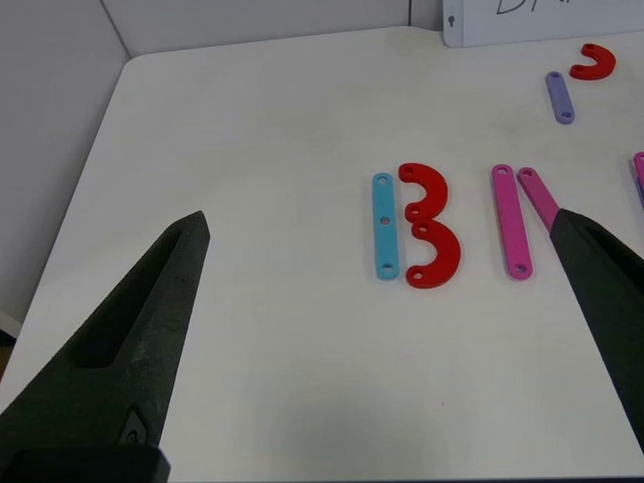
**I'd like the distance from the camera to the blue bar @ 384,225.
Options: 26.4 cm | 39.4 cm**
39.4 cm

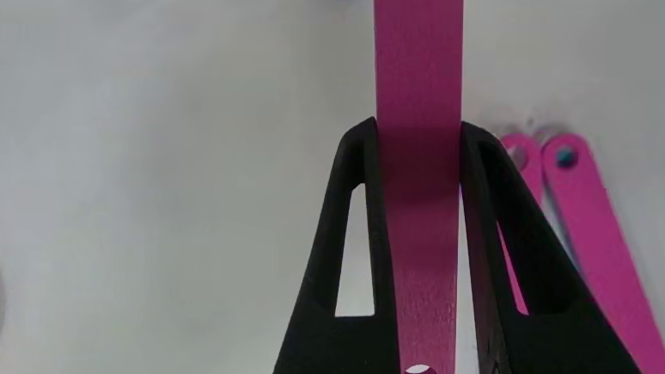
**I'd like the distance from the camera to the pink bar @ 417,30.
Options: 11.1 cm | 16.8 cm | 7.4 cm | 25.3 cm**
11.1 cm

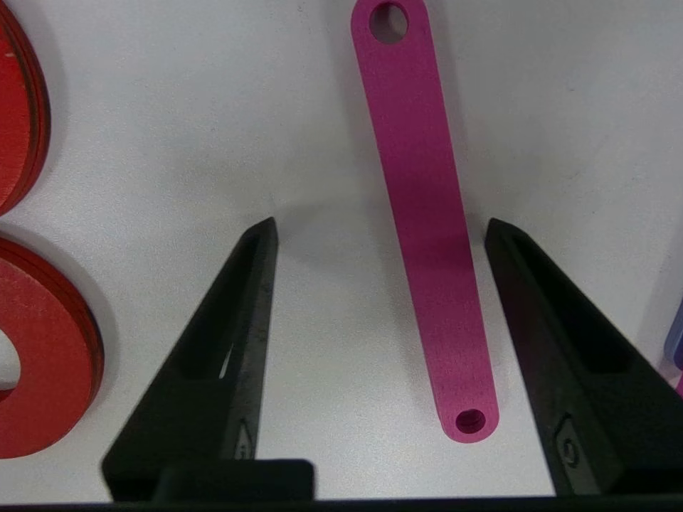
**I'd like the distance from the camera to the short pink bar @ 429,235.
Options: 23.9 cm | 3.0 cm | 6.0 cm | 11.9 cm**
11.9 cm

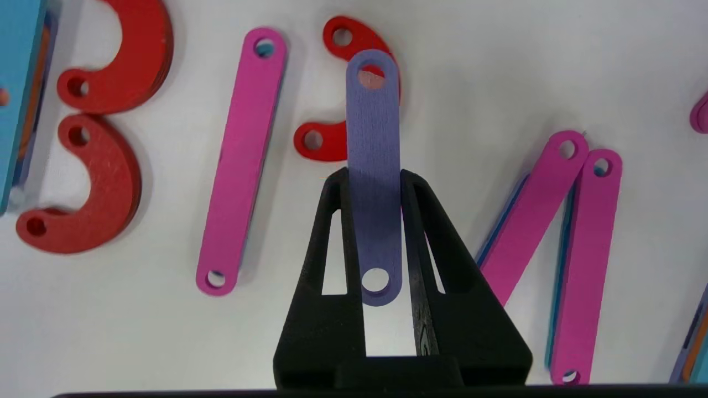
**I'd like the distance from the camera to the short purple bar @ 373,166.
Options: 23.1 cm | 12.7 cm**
12.7 cm

